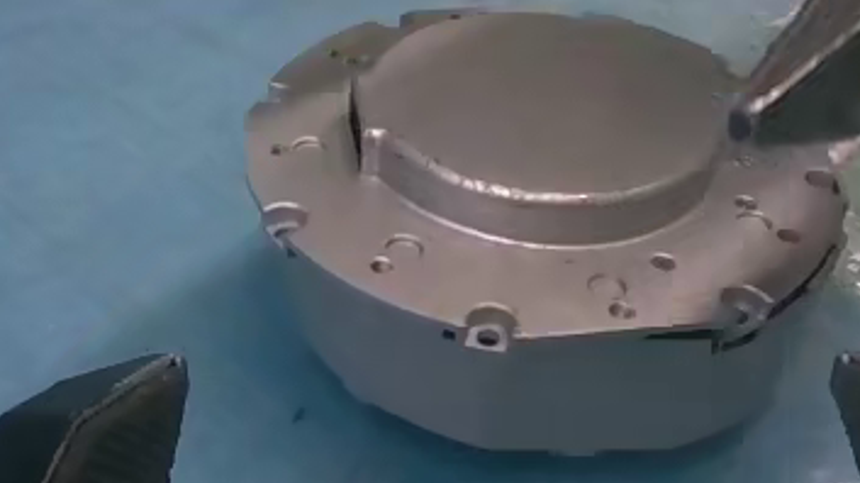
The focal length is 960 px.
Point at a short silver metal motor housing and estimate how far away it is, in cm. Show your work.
Location: (542, 257)
Edge pixels: (261, 216), (838, 250)
Size in the image = √((838 − 261)² + (250 − 216)²) = 578 px
Real size ≈ 8.0 cm
Depth = focal length × real size / size in the image = 960 × 8.0 / 578 = 13.3 cm
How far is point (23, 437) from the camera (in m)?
0.076
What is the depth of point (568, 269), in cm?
12.8
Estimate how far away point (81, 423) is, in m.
0.078
